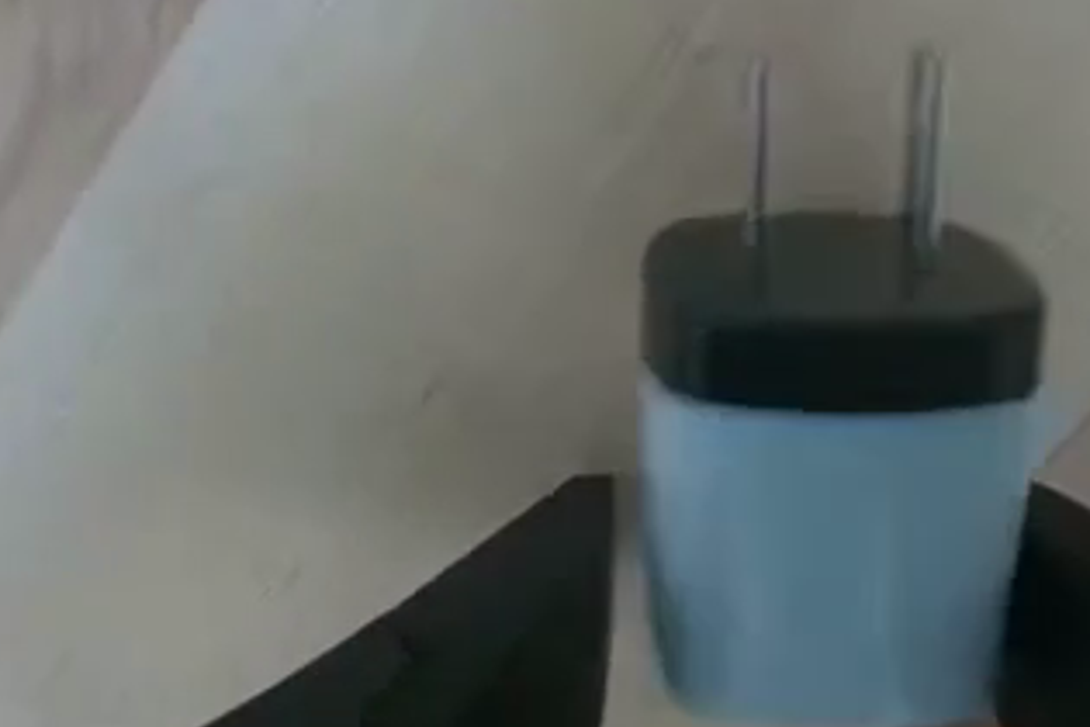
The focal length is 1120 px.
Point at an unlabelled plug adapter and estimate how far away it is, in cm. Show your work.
Position in the image: (842, 320)
Endpoints: (645, 389), (1033, 399)
Size in pixels = √((1033 − 645)² + (399 − 389)²) = 388 px
Actual size ≈ 2.9 cm
Distance from the camera = focal length × actual size ÷ size in pixels = 1120 × 2.9 ÷ 388 = 8.4 cm
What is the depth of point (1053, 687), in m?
0.085
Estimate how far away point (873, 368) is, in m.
0.078
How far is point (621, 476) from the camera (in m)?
0.111
